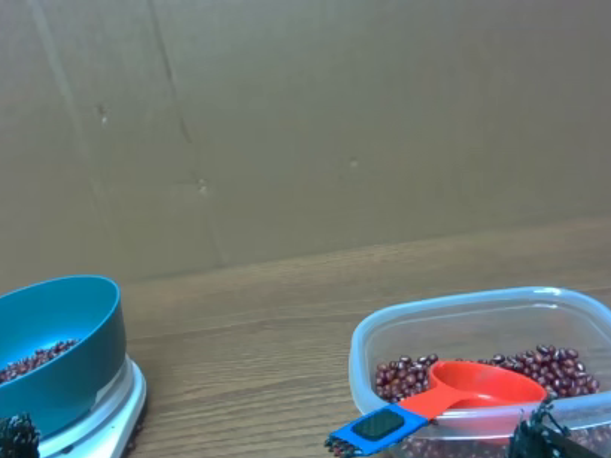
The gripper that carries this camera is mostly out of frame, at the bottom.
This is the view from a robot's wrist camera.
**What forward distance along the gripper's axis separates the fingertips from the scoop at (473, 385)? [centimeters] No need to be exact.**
16 centimeters

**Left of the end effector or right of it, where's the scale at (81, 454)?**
left

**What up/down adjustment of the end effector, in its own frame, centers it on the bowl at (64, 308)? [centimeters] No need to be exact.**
15 centimeters down

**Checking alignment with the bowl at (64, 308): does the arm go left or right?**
left

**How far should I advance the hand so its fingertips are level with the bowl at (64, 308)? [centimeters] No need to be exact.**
32 centimeters

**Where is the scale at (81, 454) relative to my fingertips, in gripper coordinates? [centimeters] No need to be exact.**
14 centimeters left, 20 centimeters down, 19 centimeters forward

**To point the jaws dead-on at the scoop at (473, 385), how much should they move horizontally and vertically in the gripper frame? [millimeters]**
115 millimeters right, 109 millimeters down

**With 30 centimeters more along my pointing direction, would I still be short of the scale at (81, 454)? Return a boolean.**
false

